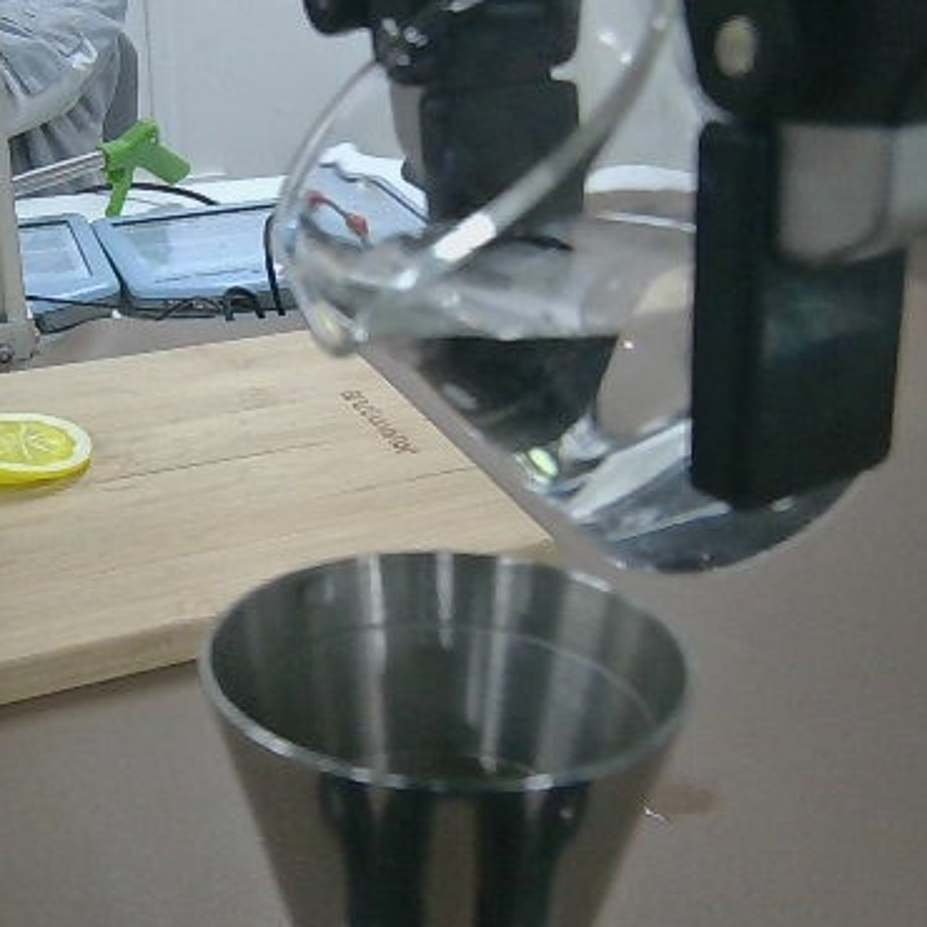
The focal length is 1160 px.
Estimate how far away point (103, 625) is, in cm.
40.0
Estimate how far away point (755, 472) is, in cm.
11.5
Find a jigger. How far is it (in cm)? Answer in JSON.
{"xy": [449, 725], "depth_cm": 20.4}
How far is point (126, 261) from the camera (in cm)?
102.4
